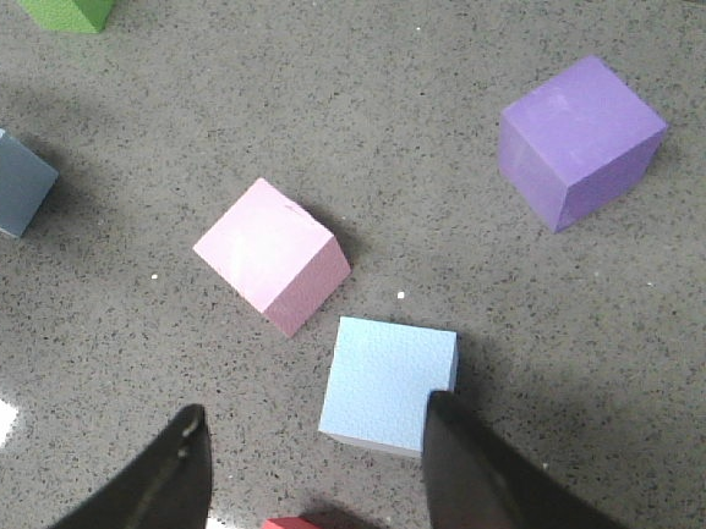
Question: So is the blue block at pixel <389, 365> left of the fingers, or right of them? Answer in JSON.
Answer: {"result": "right"}

Question: how far is the purple cube at pixel <579, 139> off the gripper centerline, left or right (cm)? Answer in JSON. Count right as positive.
Answer: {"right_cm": 13.6}

Question: How much reach is still needed along the approach axis to get level with the blue block at pixel <389, 365> (cm)? Answer in JSON.
Answer: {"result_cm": 16.5}

Question: By how much should the gripper move forward to bring its tips level with the purple cube at pixel <579, 139> (cm)? Answer in JSON.
Answer: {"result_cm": 22.8}

